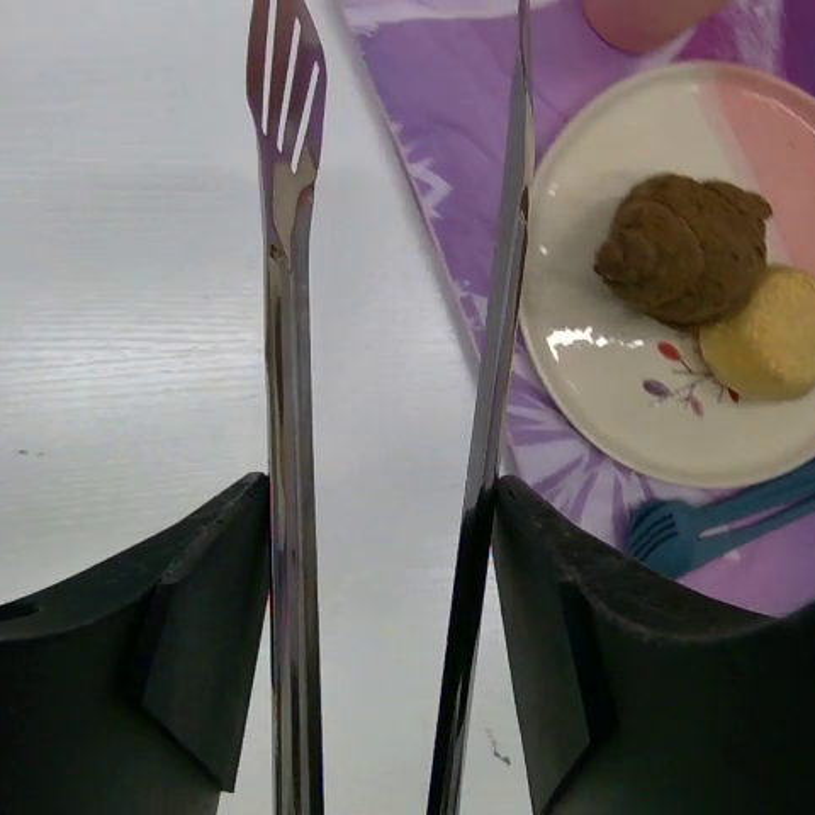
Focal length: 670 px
- L/R of the plate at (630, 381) w.r.t. gripper: Right
- nearest to gripper (the purple placemat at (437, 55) | the brown croissant-shaped bread): The brown croissant-shaped bread
- gripper lateral delta to the round yellow bun: Right by 171 mm
- forward reach from the gripper tips to the round yellow bun: 129 mm
